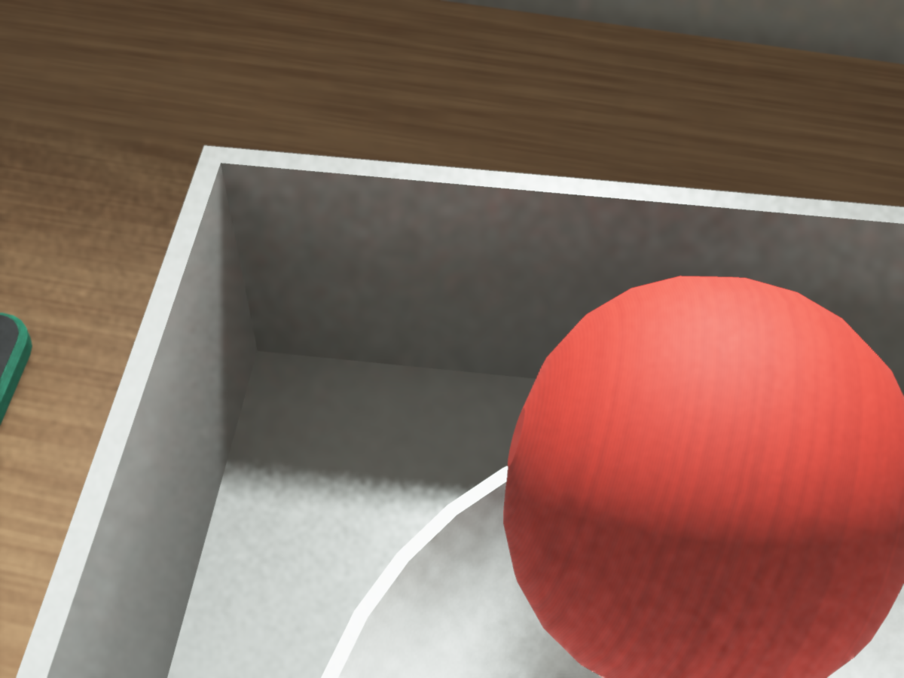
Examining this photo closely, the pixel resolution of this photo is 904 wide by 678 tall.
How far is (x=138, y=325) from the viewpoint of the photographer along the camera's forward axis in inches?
14.06

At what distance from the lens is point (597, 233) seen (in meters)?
0.294

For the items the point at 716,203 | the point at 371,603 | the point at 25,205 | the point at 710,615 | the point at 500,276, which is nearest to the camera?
the point at 710,615

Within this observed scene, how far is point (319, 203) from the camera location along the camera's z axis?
0.977ft

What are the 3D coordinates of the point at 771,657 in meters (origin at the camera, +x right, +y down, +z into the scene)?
(0.053, 0.053, 0.207)

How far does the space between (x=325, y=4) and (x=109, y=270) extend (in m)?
0.139

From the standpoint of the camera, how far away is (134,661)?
10.32 inches

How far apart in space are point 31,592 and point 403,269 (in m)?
0.121

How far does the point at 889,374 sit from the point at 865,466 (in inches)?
1.04

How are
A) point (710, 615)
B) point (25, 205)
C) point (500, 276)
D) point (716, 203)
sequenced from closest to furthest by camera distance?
point (710, 615) → point (716, 203) → point (500, 276) → point (25, 205)

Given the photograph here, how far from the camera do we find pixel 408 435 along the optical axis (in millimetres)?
330

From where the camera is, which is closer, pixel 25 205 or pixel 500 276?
pixel 500 276

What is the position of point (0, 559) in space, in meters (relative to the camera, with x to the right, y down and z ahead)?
(-0.112, 0.055, 0.311)

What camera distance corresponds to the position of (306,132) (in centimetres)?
40.7

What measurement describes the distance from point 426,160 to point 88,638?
0.688 feet

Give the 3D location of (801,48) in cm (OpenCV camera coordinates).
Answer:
(12.6, -10.5, 45.0)

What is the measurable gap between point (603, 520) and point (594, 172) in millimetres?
209

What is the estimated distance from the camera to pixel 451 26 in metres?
0.441

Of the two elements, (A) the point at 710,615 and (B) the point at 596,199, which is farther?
(B) the point at 596,199

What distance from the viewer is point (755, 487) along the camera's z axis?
198 millimetres

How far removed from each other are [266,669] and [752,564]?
135mm

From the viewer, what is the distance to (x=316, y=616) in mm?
298

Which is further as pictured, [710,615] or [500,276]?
[500,276]
